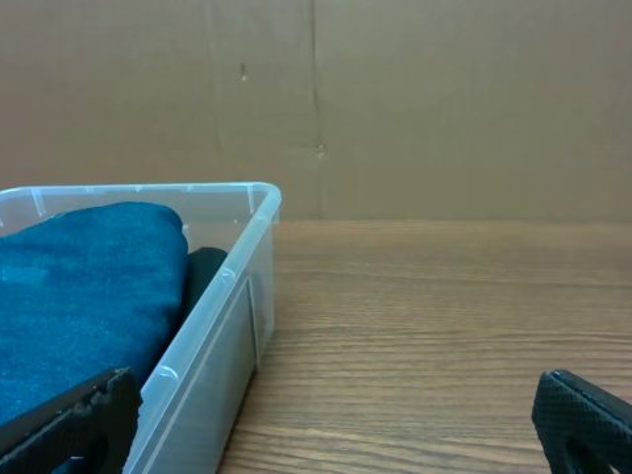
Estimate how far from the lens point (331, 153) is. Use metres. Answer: 0.62
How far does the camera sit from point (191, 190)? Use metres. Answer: 0.40
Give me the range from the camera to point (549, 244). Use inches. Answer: 21
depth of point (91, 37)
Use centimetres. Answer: 61
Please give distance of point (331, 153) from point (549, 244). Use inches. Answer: 13
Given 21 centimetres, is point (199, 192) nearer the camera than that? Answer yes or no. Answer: no
